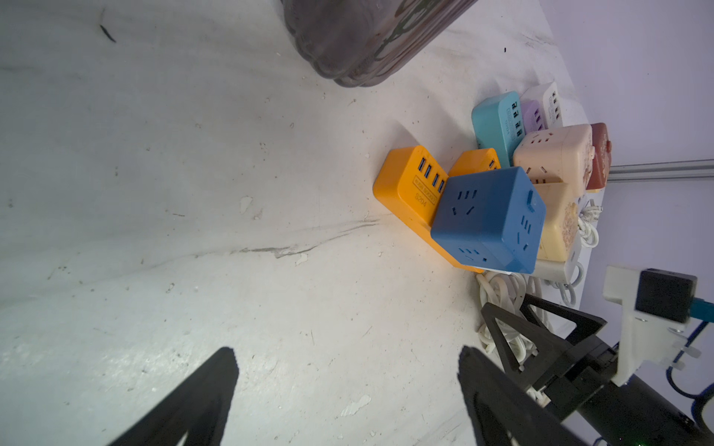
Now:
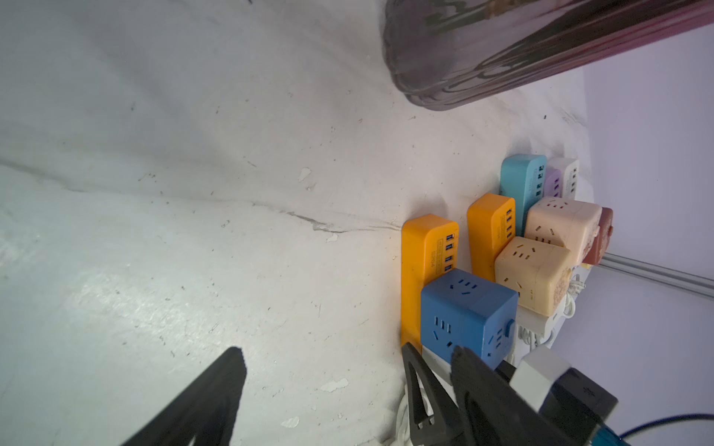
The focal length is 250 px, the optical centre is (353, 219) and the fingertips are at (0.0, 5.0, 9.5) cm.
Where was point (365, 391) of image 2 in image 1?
[393, 399]
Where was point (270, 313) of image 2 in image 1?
[256, 360]
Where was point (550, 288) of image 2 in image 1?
[556, 232]
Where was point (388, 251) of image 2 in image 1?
[370, 250]
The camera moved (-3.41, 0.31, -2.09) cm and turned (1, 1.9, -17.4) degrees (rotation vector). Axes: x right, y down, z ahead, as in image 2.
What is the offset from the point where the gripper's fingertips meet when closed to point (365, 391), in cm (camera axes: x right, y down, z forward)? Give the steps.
Same point in image 1: (393, 399)
Lens distortion: small, but non-square pixels can throw off triangulation
Depth by eye ≈ 26.7 cm
Right of the camera ≈ 1.4 cm
Down from the camera ≈ 17.2 cm
Offset = (right, down, depth) − fingertips = (1.4, 17.2, 26.7) − (0.0, 5.0, 9.5) = (1.4, 12.2, 17.2) cm
Would closing now pinch that exact spot? no
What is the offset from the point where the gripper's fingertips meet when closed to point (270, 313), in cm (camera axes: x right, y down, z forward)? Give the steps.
Same point in image 1: (256, 360)
Lens distortion: small
Corrected for the turn = (256, 360) rotated by (-1, -1.9, 17.4) degrees = (206, 330)
Disparity in x = 206 − 270 = -64 px
Pixels from centre = 206 − 353 = -147 px
Depth = (focal length × move right − pixels from centre × move ahead) ÷ disparity = (250 × (-3.41) − (-147) × (-2.09)) ÷ (-64) = (-852.5 − 307.23) ÷ (-64) = -1159.73 ÷ (-64) = 18.1 cm
Right of the camera ≈ -6.0 cm
Down from the camera ≈ 6.3 cm
Offset = (right, down, depth) − fingertips = (-6.0, 6.3, 18.1) − (0.0, 5.0, 9.5) = (-6.0, 1.3, 8.6) cm
Would closing now pinch that exact spot? no
